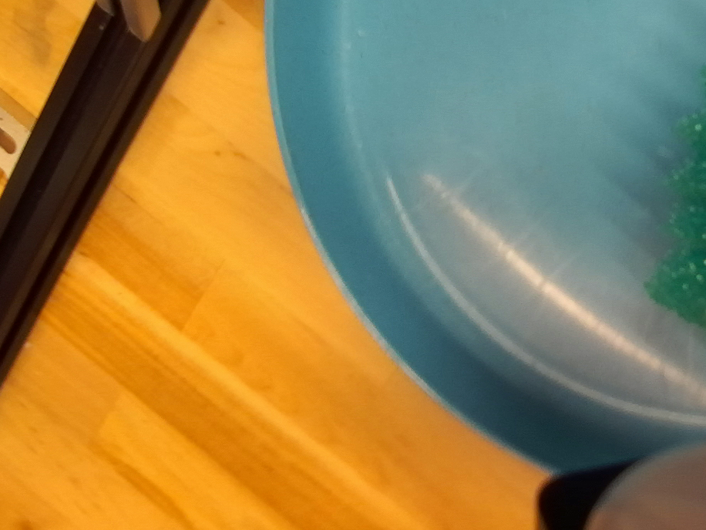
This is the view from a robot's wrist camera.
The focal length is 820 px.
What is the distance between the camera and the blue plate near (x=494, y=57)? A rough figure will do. The blue plate near (x=494, y=57) appears at a camera distance of 0.23 m.
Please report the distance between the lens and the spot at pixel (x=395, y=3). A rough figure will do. The distance between the lens and the spot at pixel (x=395, y=3) is 0.23 m.
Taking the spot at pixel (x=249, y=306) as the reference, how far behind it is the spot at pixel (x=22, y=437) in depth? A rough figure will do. Seen from the camera, the spot at pixel (x=22, y=437) lies further off than the spot at pixel (x=249, y=306) by about 0.06 m.
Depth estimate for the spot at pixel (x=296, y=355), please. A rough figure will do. By my estimate, the spot at pixel (x=296, y=355) is 0.29 m from the camera.
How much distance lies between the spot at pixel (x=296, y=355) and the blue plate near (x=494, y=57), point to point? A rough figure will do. Between the spot at pixel (x=296, y=355) and the blue plate near (x=494, y=57), the distance is 0.12 m.
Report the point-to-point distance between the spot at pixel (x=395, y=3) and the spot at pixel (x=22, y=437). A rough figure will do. Measured in 3D, the distance from the spot at pixel (x=395, y=3) to the spot at pixel (x=22, y=437) is 0.23 m.
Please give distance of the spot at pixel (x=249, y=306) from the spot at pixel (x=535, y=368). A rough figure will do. As the crow flies, the spot at pixel (x=249, y=306) to the spot at pixel (x=535, y=368) is 0.10 m.
